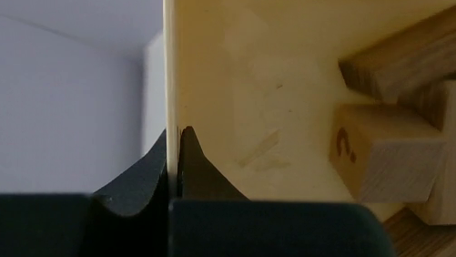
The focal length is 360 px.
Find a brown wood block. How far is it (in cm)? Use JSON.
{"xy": [447, 41], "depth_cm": 15.0}
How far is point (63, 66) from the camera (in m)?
0.625
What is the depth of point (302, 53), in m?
0.168
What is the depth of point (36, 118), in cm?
56.2
